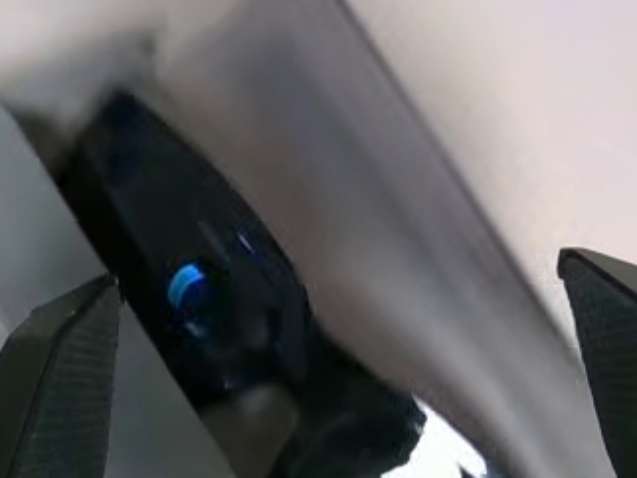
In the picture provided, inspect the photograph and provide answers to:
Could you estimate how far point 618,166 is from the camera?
0.216 meters

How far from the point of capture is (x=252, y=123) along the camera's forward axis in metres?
0.191

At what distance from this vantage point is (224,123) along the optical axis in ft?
0.620

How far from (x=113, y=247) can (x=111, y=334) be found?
0.090 ft

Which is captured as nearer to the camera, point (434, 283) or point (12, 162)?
point (12, 162)

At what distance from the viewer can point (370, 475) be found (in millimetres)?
144

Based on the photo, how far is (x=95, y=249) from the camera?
0.144 metres

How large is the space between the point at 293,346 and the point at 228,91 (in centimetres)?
7.3

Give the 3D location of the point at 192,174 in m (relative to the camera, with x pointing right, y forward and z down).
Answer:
(-0.024, 0.146, -0.012)

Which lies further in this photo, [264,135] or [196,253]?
[264,135]

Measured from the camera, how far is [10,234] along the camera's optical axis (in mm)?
144

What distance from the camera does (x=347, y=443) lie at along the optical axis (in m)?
0.146

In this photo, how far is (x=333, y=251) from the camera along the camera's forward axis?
7.38 inches

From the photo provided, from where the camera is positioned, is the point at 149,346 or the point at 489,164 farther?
the point at 489,164

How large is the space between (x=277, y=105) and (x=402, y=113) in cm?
3.3

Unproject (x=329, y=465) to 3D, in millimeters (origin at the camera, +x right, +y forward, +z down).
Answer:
(2, 144, 42)

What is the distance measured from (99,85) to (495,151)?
10.2 centimetres
